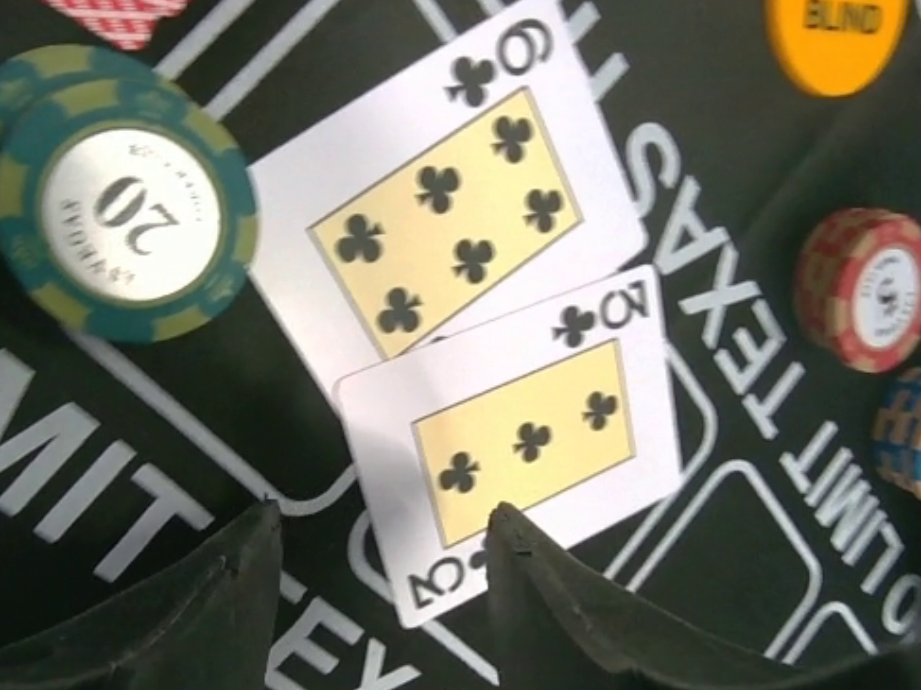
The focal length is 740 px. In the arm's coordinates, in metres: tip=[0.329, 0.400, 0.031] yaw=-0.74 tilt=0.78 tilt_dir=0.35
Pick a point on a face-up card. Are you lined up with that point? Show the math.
Face-up card: pixel (539, 411)
Going straight down, the gripper lands at: (354, 504)
Error right in the image ~ 0.047 m
Error up in the image ~ 0.016 m
Image right, in the arm's axes = (cos(yaw), sin(yaw)) = (cos(-0.74), sin(-0.74)) = (0.738, -0.674)
Image up, in the arm's axes = (-sin(yaw), cos(yaw)) = (0.674, 0.738)
Move = error right * image right + error up * image up = 0.047 * (0.738, -0.674) + 0.016 * (0.674, 0.738) = (0.045, -0.020) m
New position = tip + move = (0.329, 0.400) + (0.045, -0.020) = (0.374, 0.380) m
Length of the move = sqrt(0.045**2 + (-0.020)**2) = 0.049 m
Lined up (within 0.02 m)? 0.049 >= 0.02, so no
